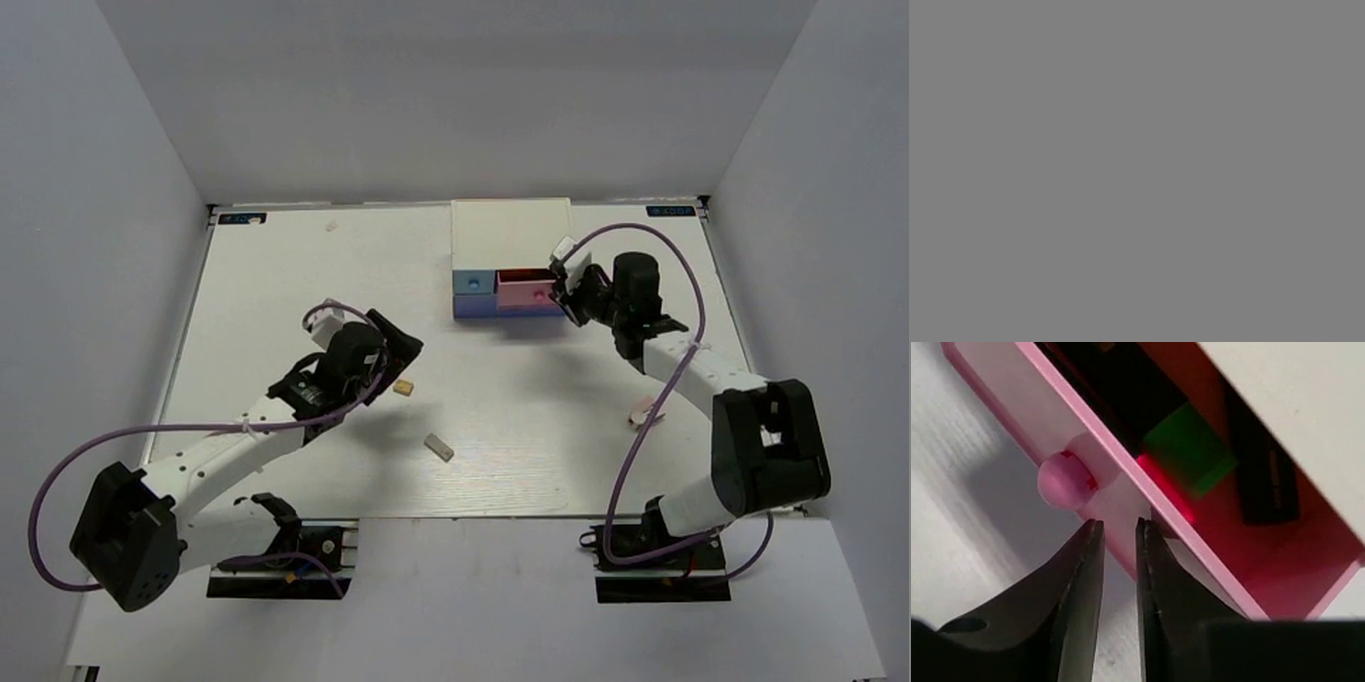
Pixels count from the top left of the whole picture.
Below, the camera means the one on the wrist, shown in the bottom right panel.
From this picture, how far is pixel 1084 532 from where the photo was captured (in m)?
0.136

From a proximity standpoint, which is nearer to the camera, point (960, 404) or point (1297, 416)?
point (1297, 416)

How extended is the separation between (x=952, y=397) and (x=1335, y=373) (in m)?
0.207

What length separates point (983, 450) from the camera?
27.6cm

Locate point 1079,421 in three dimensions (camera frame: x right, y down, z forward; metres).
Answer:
(-0.015, -0.024, 0.134)

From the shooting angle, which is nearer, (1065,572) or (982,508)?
(1065,572)

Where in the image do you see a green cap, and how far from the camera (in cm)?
[1189,450], 20.2 cm

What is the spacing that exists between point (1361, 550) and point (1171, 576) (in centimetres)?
7.0

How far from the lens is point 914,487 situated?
264mm

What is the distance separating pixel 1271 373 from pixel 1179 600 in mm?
81

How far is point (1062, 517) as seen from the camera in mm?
280

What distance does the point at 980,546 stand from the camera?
26.8cm

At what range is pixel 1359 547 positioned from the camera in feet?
0.483

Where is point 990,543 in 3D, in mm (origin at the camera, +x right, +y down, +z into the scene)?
(-77, 16, 269)

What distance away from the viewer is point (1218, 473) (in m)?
0.205

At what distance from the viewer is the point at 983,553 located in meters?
0.267

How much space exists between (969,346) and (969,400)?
0.115 m

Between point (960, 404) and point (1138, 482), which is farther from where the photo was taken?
point (960, 404)
